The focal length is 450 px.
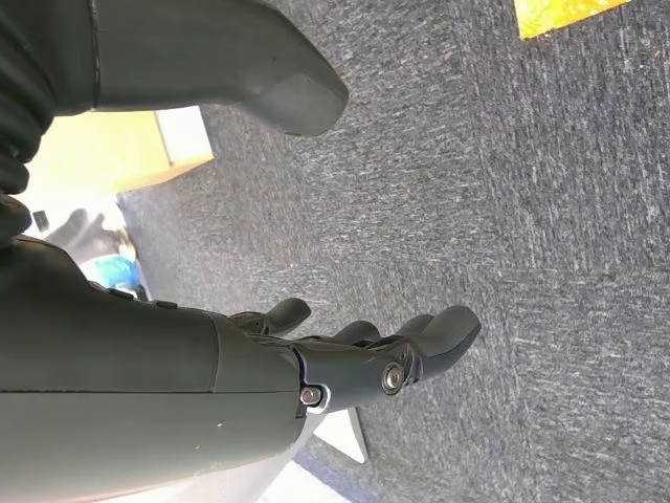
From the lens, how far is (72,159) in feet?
4.66

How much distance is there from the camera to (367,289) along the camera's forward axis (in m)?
1.08

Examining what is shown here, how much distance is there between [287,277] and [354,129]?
0.57 meters

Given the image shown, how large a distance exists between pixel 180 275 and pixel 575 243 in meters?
1.96

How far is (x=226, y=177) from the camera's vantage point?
147.9 cm

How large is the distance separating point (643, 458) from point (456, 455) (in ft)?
1.38

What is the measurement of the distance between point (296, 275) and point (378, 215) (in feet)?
1.45

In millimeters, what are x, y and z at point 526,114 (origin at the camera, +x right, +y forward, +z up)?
(276, 642, 197)

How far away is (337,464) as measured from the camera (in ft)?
4.93

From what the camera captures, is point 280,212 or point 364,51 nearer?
point 364,51

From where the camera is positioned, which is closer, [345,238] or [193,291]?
[345,238]

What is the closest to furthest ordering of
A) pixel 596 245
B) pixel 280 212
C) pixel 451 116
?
pixel 596 245 < pixel 451 116 < pixel 280 212

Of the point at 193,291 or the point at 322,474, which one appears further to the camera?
the point at 193,291

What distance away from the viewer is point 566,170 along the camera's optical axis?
0.62 metres

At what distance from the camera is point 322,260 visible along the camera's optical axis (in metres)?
1.19

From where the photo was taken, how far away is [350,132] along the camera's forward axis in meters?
0.95

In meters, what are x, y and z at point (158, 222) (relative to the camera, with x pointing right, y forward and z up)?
(-0.868, 2.254, 0.142)

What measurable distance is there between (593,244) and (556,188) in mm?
95

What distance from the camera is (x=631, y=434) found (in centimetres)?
66.6

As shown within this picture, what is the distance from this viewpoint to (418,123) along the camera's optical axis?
803 mm

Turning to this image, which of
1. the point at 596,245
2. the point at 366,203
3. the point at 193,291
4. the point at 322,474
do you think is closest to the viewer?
the point at 596,245

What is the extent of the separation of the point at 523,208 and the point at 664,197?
19.0cm

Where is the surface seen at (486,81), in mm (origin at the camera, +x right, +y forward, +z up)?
(229, 674, 257)
